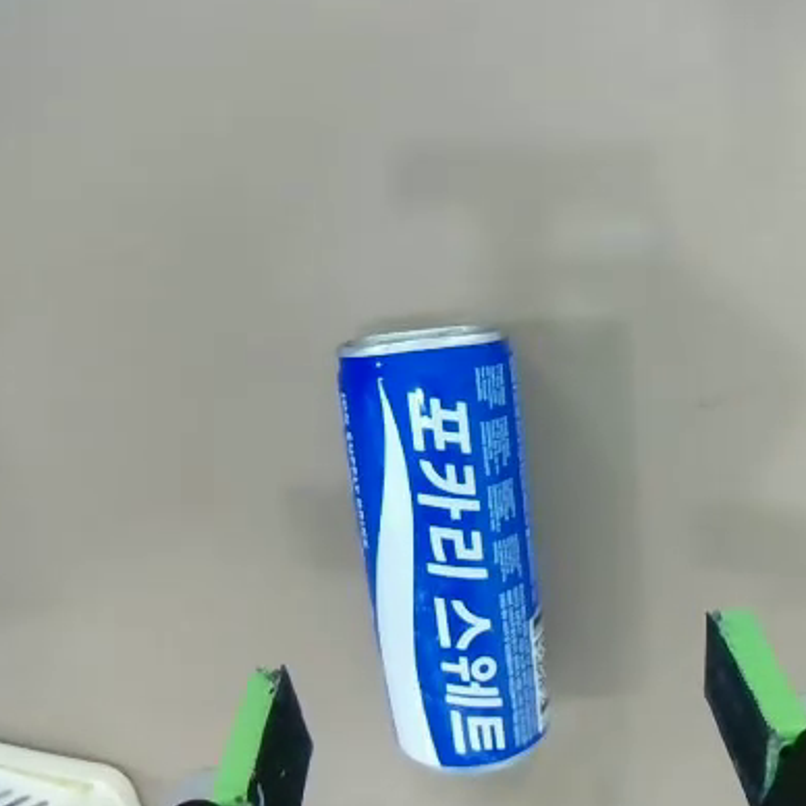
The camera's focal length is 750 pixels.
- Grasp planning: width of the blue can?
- About 4.8 centimetres.
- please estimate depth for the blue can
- About 19.4 centimetres.
